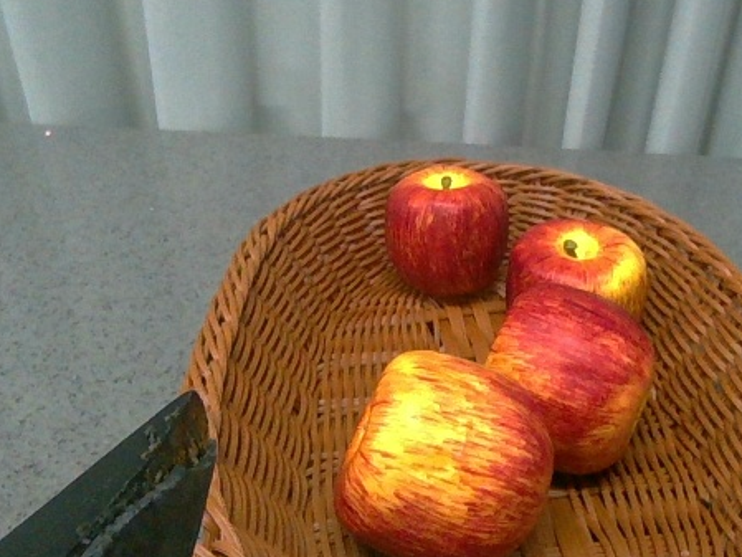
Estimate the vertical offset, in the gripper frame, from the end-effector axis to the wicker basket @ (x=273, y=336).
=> 0.110 m down.
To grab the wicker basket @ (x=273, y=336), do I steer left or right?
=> Left.
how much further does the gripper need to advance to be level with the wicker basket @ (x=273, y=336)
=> 0.167 m.
